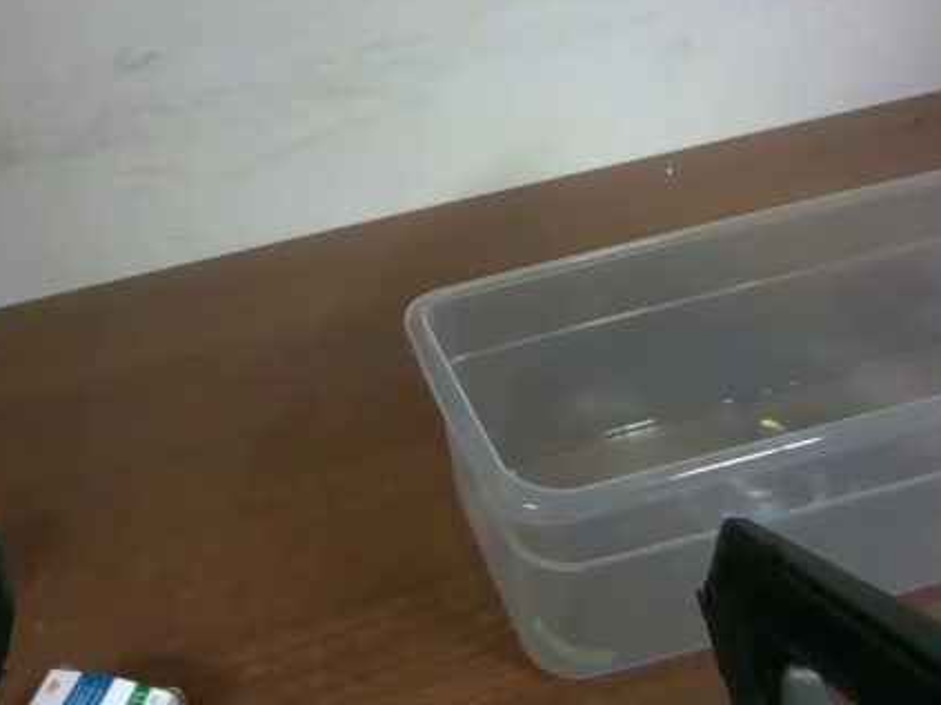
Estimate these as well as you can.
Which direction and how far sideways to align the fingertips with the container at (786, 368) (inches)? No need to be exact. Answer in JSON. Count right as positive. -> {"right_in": 8}
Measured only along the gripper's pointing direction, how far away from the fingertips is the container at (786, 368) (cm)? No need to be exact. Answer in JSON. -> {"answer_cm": 22}
